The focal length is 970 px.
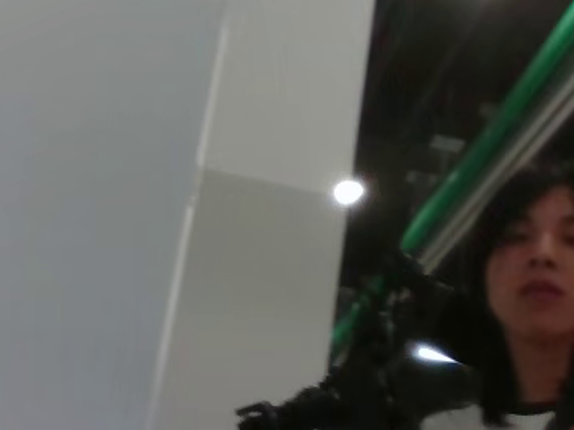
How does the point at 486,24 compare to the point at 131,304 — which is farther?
the point at 486,24

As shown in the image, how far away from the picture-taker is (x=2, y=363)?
808 millimetres

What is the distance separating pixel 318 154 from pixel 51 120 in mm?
1134

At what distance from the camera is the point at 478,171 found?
3.681m

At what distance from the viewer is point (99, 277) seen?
0.858 m

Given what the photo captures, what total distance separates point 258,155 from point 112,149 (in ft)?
3.496

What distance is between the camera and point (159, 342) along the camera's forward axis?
85.2 centimetres

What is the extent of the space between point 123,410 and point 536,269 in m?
0.514

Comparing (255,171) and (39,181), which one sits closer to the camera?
(39,181)

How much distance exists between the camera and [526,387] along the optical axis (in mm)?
1133

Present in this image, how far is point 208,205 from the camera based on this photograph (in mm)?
1893

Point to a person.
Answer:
(534, 418)

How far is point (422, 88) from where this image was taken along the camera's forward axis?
4361 millimetres

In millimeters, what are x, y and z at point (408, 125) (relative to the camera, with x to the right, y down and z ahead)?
(551, -407, 4591)

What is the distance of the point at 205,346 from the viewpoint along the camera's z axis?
177.5cm

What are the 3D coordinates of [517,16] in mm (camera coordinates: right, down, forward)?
(862, -747, 3888)

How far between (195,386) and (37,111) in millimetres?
934
